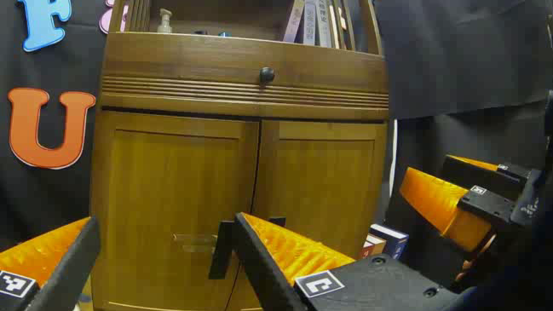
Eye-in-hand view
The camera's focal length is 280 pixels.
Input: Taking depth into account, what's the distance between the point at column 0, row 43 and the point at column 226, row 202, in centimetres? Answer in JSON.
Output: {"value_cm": 98.4}
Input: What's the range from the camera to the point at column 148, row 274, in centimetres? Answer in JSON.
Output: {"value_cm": 46.0}
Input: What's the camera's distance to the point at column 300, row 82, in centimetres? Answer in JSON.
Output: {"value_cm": 49.1}
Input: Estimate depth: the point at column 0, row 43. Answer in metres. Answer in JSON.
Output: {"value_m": 0.495}
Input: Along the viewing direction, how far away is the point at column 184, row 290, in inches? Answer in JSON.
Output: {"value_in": 19.3}
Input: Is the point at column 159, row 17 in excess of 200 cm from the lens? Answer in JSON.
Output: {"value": false}
